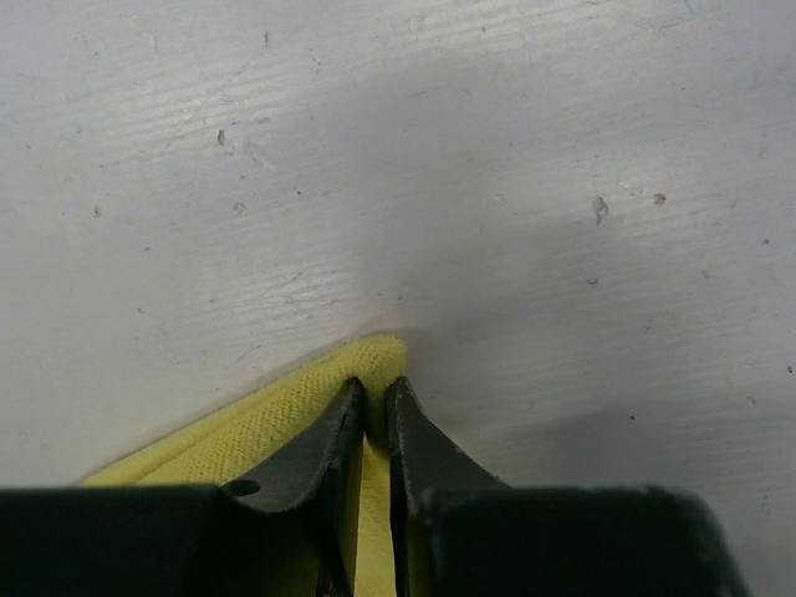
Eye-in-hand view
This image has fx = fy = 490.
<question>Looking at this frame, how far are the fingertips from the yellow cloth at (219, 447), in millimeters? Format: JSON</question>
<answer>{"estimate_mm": 58}</answer>
